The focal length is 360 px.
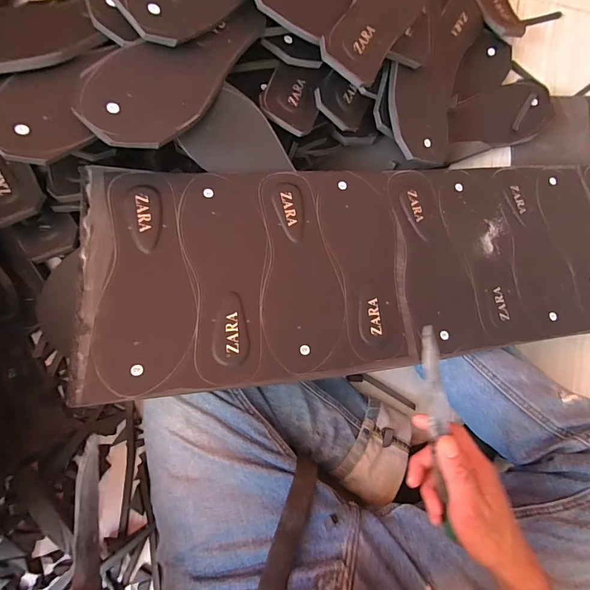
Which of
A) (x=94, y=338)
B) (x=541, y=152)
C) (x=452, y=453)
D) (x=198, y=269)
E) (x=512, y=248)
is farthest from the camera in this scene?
(x=541, y=152)

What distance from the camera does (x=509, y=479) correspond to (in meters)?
0.401

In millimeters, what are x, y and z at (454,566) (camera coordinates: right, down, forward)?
(167, 283, 362)

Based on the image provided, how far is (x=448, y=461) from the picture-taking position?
298 millimetres

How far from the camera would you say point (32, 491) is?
491 millimetres

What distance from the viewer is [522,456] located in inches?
15.79

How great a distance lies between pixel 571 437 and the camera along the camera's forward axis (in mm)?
374

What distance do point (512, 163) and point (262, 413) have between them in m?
0.564

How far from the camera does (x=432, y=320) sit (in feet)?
1.452

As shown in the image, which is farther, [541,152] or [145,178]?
[541,152]

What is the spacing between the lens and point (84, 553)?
1.157 ft

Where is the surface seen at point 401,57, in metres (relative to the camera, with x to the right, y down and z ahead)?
(0.148, -0.327, 0.494)

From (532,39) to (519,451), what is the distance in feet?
2.264

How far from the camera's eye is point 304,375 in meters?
0.398

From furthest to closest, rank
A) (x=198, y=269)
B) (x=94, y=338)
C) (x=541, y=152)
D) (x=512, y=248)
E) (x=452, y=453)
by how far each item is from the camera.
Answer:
(x=541, y=152) → (x=512, y=248) → (x=198, y=269) → (x=94, y=338) → (x=452, y=453)

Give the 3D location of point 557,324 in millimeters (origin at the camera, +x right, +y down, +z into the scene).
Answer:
(359, 41, 470)

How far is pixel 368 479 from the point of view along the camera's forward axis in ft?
1.474

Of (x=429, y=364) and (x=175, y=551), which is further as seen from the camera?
(x=175, y=551)

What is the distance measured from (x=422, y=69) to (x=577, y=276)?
37.1cm

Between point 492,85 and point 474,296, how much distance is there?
0.377 meters

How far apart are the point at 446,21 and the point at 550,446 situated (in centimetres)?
61.2

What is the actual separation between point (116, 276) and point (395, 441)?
1.300 feet

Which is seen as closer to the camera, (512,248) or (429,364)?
(429,364)
